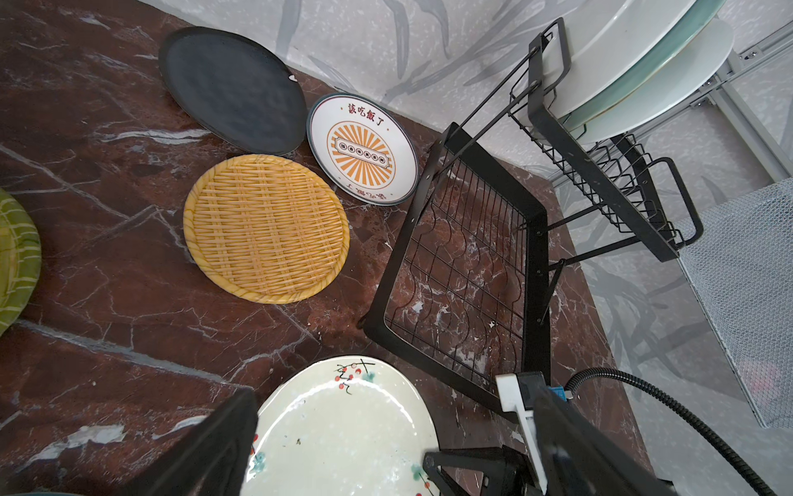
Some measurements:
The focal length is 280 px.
From the jaws, the white plate located at column 345, row 429 is off to the left as seen in the photo.
Horizontal centring requires the teal plate located at column 675, row 35 to move toward the left.
Left/right direction to push the dish rack located at column 458, row 311 to the yellow woven plate located at column 265, row 219: left.
Looking at the image, the white plate located at column 345, row 429 is positioned relative to the teal plate located at column 675, row 35 in this vertical direction: down.
toward the dish rack located at column 458, row 311, the camera-relative depth direction for the white plate located at column 345, row 429: farther
toward the yellow woven plate located at column 265, row 219, the camera-relative depth direction for the teal plate located at column 675, row 35: farther
Sliding the teal plate located at column 675, row 35 over to the dish rack located at column 458, row 311 would move it in the image in this vertical direction: down.
The vertical direction in the picture that takes the yellow woven plate located at column 265, row 219 to the dish rack located at column 458, row 311 is down.
